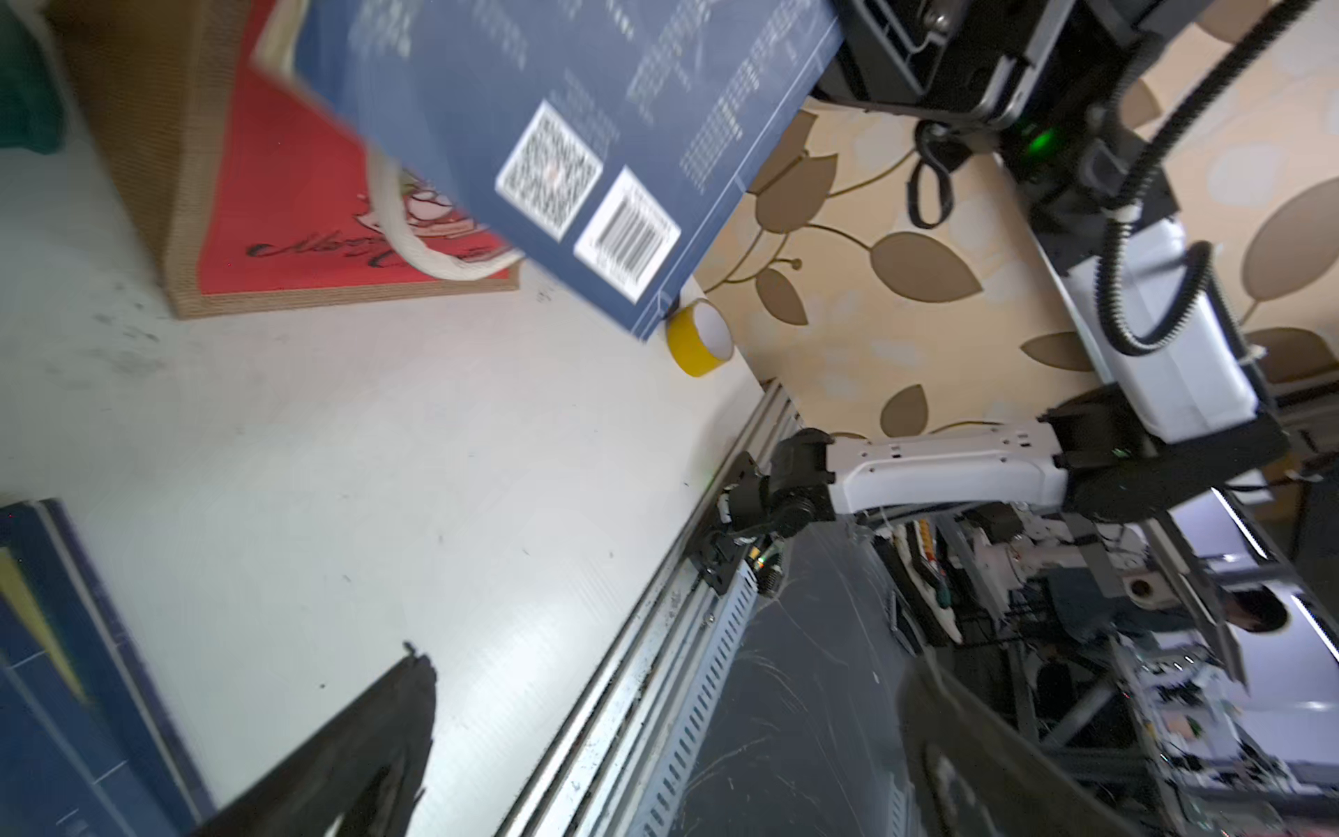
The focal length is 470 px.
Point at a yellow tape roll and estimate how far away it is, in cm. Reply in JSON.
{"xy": [699, 333], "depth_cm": 59.9}
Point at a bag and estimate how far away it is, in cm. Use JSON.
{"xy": [234, 169], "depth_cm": 22.1}
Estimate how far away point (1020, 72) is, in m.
0.19
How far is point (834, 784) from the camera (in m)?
0.55
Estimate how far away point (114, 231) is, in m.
0.27
